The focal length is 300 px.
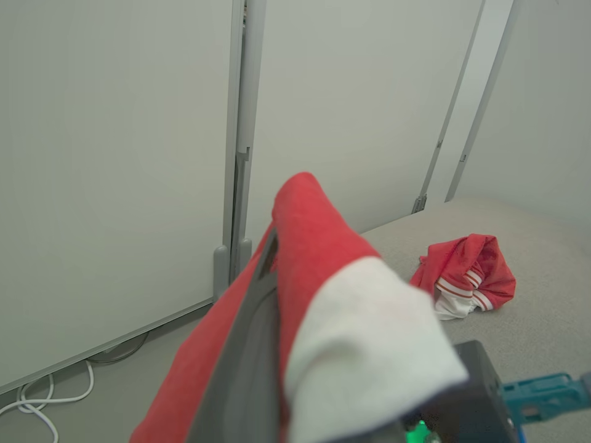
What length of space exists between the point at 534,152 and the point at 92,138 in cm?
137.7

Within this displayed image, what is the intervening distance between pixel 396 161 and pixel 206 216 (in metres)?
0.79

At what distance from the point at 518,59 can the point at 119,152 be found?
1.36m

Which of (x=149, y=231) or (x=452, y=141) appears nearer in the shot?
(x=149, y=231)

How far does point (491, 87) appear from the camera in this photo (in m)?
1.17

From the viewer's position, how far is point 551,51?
976 mm

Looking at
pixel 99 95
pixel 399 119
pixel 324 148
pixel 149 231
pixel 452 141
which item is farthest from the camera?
pixel 452 141

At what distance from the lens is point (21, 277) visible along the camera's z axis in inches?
20.17

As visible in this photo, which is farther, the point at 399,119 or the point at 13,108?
the point at 399,119

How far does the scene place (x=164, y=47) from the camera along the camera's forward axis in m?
0.52

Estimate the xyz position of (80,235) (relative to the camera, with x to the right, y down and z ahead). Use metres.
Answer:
(-0.394, 0.027, 0.552)

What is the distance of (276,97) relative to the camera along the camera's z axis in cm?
70.6

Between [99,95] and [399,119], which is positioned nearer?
[99,95]

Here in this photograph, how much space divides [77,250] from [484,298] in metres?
0.71

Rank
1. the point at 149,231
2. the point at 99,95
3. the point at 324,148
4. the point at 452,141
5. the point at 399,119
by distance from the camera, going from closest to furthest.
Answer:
the point at 99,95, the point at 149,231, the point at 324,148, the point at 399,119, the point at 452,141

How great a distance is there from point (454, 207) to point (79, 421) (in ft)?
3.64

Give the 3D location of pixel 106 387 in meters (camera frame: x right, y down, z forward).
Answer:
(-0.420, 0.370, 0.669)

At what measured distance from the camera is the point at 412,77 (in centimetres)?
100.9

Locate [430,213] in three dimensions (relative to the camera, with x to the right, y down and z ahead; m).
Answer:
(0.399, -0.022, 0.881)

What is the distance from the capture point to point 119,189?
565mm

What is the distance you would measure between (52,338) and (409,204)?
136.4 centimetres

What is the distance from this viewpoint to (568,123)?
980mm

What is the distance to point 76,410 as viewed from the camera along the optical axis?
0.61 m
